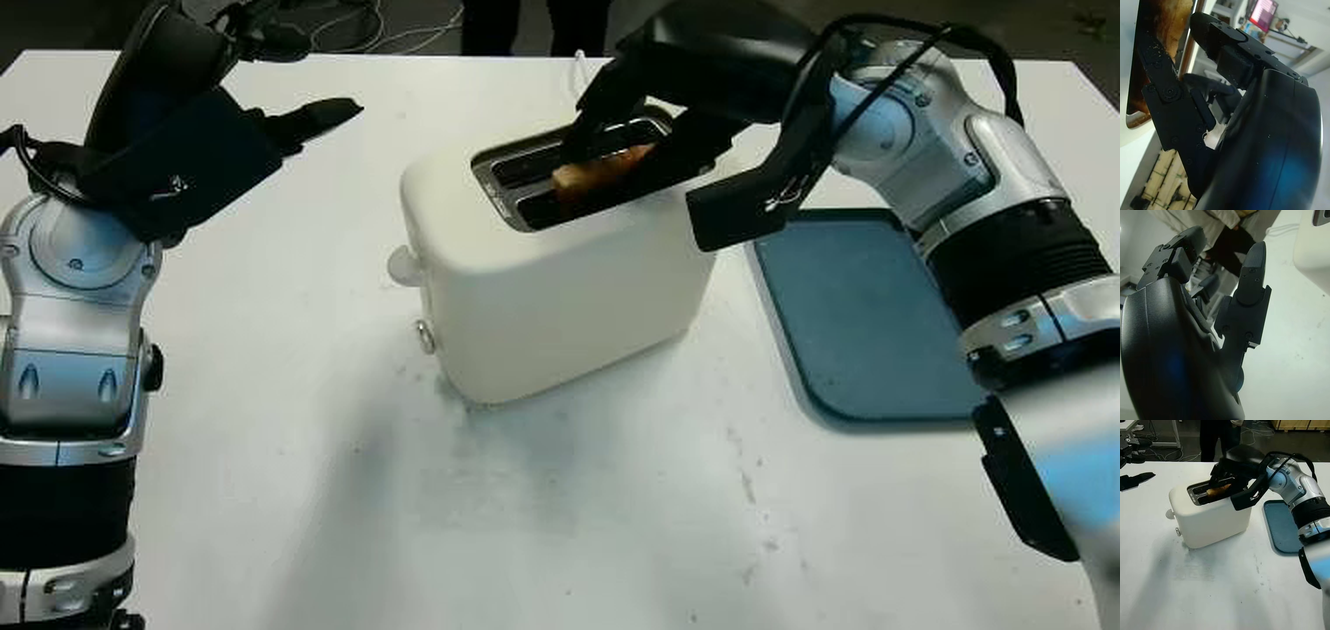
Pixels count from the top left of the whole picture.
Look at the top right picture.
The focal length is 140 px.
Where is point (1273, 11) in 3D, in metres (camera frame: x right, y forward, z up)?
(0.477, 1.397, 0.922)

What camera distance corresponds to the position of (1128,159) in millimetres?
432

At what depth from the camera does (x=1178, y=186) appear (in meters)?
2.512

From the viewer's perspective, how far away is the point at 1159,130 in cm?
7.1

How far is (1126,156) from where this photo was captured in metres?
0.416

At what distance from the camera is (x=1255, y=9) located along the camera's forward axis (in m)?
1.275

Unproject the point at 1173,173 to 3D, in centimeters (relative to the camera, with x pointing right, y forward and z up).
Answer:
(-92.5, 253.6, -122.0)

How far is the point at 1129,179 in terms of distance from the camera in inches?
19.62

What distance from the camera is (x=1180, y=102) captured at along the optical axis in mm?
74

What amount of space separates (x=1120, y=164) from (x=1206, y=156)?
464 millimetres

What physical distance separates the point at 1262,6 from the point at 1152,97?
1.588m

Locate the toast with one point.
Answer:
(1175,14)

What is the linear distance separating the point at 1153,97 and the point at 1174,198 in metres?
3.017

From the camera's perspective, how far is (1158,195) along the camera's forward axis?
2.443 metres
